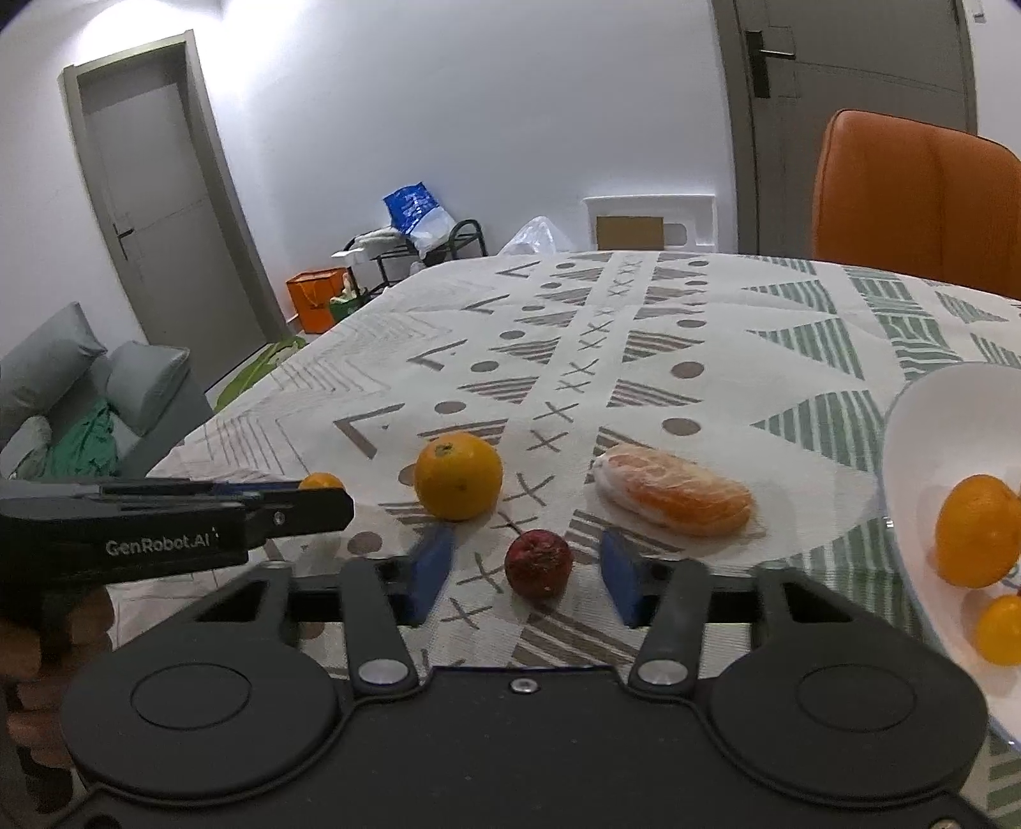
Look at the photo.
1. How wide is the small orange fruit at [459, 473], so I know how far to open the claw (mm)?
38 mm
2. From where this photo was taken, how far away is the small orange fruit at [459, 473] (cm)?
19.6 cm
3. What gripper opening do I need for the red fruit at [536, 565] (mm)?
24 mm
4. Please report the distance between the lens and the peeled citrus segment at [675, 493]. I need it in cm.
17.2 cm
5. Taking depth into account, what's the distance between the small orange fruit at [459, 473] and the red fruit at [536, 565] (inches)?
2.1 in
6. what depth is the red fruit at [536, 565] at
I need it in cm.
16.2 cm
